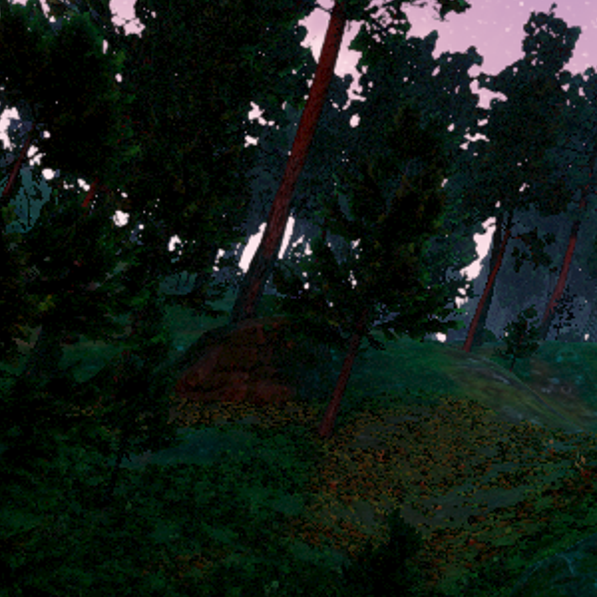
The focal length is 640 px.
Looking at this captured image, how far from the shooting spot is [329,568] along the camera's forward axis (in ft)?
57.7

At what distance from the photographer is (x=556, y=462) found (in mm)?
26392

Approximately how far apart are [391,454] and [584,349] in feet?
129

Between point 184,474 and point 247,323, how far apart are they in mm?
14907

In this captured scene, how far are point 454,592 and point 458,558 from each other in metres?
2.20

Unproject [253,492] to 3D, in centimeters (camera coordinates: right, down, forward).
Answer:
(-162, 692, 2200)

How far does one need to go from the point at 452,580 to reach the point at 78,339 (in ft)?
114

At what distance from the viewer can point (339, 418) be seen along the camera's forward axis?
109 feet

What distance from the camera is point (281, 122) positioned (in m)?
67.1

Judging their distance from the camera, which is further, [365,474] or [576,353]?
[576,353]

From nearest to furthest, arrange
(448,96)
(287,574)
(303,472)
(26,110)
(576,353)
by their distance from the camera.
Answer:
1. (287,574)
2. (303,472)
3. (576,353)
4. (26,110)
5. (448,96)

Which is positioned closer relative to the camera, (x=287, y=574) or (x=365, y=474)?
(x=287, y=574)

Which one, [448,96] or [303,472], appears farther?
[448,96]

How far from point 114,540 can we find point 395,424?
19.1 metres

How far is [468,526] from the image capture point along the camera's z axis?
22.5 metres

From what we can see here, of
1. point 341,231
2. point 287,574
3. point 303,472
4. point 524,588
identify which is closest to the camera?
point 524,588

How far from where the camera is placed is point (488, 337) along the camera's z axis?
74.1m

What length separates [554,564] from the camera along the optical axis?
12993 mm

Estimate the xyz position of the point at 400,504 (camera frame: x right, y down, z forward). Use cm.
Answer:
(400, 824, 2492)

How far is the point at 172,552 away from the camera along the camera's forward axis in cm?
1656

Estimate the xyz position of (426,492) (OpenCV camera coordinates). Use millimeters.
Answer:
(5321, 8235, 26513)

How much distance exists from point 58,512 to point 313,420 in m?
15.7

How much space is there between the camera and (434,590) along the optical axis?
18.4 m
